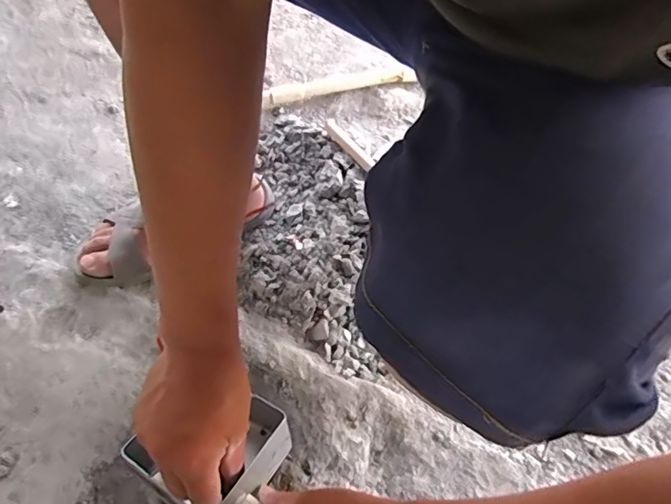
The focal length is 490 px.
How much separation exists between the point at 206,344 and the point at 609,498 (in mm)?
244

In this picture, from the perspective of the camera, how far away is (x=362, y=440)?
0.507 m

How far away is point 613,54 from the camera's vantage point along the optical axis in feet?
0.740

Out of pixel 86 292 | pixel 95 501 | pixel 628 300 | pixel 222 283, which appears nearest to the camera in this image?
pixel 628 300

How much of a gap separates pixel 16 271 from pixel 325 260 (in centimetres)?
38.8

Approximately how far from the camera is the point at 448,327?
0.606 ft

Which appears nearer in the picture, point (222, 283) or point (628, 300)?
point (628, 300)

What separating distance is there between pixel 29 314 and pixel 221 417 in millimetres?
362

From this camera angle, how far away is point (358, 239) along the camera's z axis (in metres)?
0.627

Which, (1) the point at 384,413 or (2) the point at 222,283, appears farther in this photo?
(1) the point at 384,413

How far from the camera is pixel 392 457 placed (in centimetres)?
50.9

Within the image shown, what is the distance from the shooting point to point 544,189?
193 millimetres

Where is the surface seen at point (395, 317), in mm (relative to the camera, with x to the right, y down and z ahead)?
(23, 26, 195)

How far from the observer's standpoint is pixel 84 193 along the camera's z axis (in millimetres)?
674

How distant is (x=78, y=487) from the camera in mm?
471

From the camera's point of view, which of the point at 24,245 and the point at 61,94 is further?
the point at 61,94

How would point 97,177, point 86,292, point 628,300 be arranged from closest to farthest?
point 628,300 → point 86,292 → point 97,177

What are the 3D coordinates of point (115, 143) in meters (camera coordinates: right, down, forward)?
(-0.336, -0.165, 0.730)

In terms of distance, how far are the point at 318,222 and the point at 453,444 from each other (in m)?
0.305

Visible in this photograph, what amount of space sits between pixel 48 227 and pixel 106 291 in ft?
0.514

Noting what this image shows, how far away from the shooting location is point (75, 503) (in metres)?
0.463

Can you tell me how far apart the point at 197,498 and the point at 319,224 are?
0.376 m

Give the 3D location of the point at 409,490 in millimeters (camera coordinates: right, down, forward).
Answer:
(72, 236, 489)
